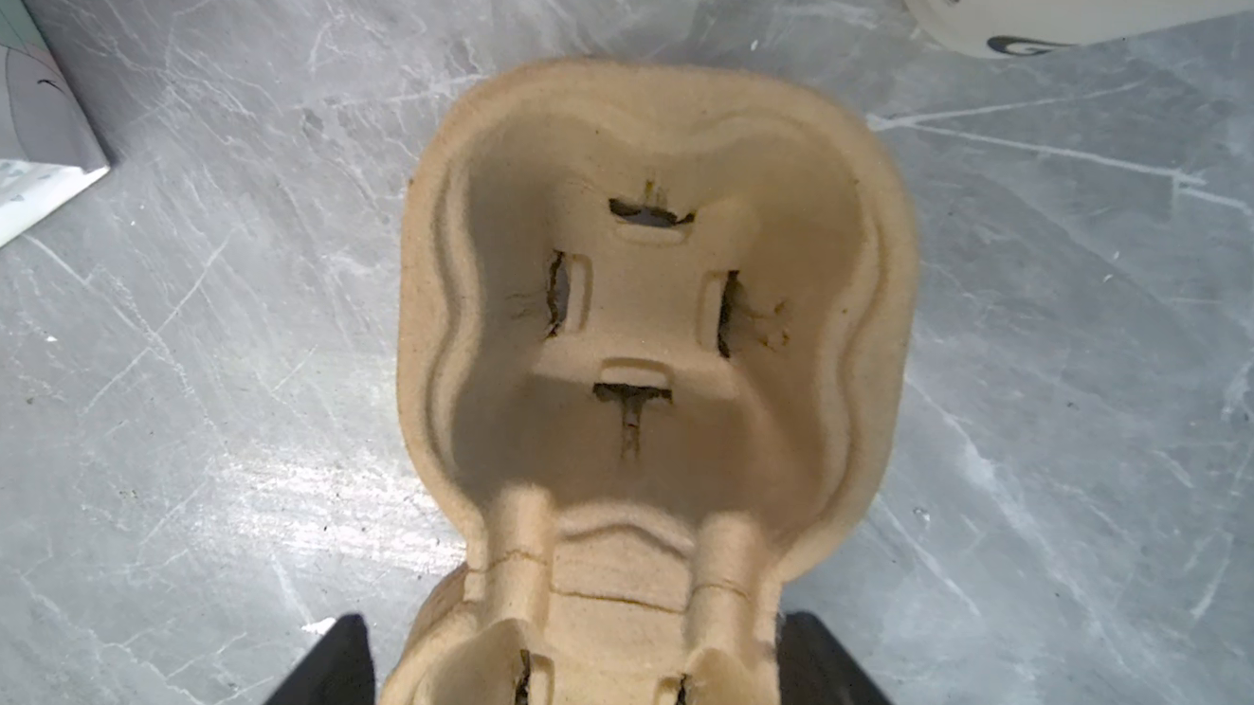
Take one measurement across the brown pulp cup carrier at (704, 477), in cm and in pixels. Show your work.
Real span ≈ 9.9 cm
Opposite edges: (411, 460), (876, 488)
Apparent span = √((876 - 411)² + (488 - 460)²) = 466 px
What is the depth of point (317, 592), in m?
0.214
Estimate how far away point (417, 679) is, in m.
0.145
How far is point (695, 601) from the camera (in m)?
0.141
